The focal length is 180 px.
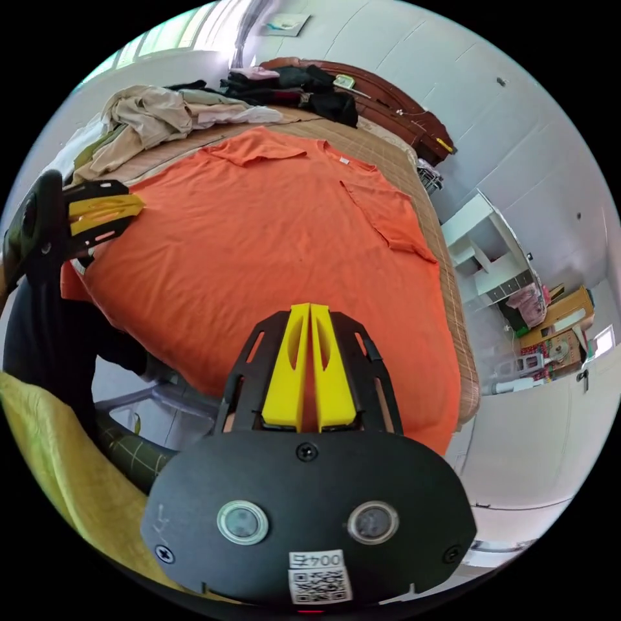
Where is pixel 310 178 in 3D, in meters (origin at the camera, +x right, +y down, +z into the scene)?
(0.001, -0.327, 0.362)

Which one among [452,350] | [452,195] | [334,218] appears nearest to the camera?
[452,350]

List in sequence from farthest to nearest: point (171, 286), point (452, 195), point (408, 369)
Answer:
point (452, 195) > point (408, 369) > point (171, 286)

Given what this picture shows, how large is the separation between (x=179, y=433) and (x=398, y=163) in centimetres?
176.6

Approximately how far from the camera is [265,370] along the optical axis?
75 millimetres

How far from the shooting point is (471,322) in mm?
1591

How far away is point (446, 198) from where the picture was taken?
1526 mm

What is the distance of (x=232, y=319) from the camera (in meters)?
0.172

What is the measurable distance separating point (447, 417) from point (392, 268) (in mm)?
271

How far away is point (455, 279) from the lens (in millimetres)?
416

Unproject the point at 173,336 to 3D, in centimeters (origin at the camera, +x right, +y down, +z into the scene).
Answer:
(-13.7, 2.1, 15.1)

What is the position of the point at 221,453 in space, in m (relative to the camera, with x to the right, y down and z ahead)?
(-0.027, 0.042, 0.042)

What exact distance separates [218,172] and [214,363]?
381 millimetres

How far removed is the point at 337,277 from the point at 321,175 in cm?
33.1

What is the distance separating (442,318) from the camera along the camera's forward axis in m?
0.304

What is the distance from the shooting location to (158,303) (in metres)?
0.155

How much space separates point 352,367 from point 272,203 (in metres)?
0.316

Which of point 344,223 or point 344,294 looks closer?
point 344,294

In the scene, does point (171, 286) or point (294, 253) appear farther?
point (294, 253)

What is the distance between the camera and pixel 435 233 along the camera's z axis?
0.494m

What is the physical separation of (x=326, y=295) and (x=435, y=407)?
0.220 m

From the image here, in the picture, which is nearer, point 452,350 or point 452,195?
point 452,350

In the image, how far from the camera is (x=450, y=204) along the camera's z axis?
1.568 metres
